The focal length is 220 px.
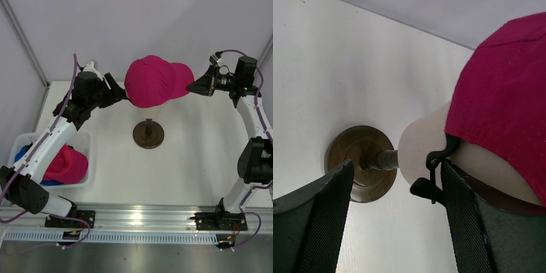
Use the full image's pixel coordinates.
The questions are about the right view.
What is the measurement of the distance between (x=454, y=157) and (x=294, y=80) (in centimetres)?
37.6

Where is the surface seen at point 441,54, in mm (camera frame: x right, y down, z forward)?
(96, -247, 675)

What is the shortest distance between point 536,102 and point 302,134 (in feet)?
1.26

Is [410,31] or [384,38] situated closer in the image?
[384,38]

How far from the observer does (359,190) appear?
42.4 centimetres

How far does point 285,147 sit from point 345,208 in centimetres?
30.7

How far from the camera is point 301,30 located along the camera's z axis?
426mm

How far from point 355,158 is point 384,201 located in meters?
0.12

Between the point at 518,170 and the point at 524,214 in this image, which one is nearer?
the point at 524,214

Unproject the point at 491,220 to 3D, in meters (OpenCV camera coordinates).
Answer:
(0.026, 0.027, 0.072)

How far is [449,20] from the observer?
63.1 cm

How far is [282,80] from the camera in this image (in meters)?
0.39

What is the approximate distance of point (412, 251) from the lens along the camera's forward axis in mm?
498

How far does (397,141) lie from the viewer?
520 millimetres

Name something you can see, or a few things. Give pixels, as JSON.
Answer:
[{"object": "black strap buckle", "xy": [432, 178]}]

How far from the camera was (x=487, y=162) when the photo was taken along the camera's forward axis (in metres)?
0.13

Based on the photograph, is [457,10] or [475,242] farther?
[457,10]

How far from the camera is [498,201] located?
8.1 cm
